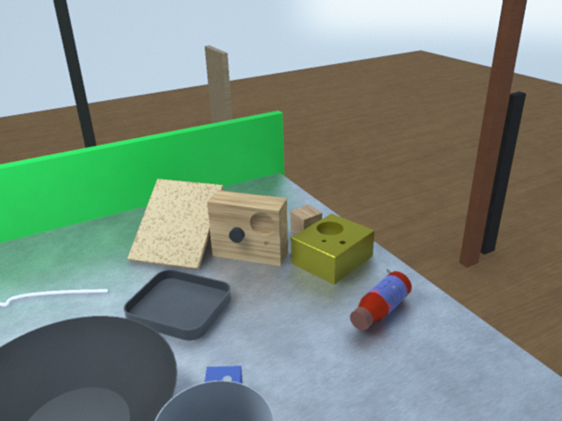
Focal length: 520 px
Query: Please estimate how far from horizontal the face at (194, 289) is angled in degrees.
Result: 0°
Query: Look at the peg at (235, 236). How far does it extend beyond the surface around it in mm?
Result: 11 millimeters
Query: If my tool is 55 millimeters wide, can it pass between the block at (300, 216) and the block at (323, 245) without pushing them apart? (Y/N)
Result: N
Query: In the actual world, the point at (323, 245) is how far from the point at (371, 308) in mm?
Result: 152 millimeters
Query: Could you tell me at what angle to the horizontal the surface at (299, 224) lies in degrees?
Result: 90°
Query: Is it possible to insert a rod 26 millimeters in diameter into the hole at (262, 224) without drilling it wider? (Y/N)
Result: Y
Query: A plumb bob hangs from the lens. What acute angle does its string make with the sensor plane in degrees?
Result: 28°
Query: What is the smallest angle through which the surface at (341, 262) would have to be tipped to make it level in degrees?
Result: 90°
